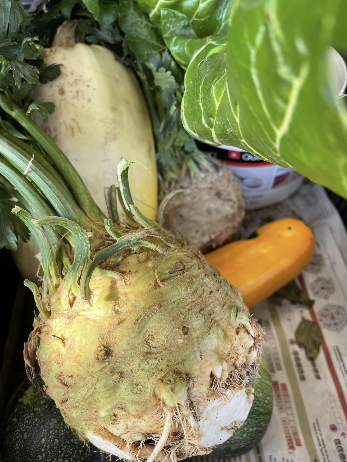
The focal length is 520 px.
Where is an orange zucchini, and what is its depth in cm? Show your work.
Position in the image: (266, 258)
Endpoints: (226, 278), (313, 234)
Apparent span = √((313 − 226)² + (278 − 234)²) = 97 px
Actual span ≈ 9.6 cm
Distance = focal length × actual span / apparent span = 520 × 9.6 / 97 = 51.5 cm
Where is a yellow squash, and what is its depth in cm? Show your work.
Position in the image: (95, 126)
Endpoints: (36, 279), (73, 21)
Apparent span = √((73 − 36)² + (279 − 21)²) = 261 px
Actual span ≈ 23.3 cm
Distance = focal length × actual span / apparent span = 520 × 23.3 / 261 = 46.4 cm
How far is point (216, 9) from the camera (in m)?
0.418
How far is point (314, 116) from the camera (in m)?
0.247
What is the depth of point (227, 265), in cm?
49.6
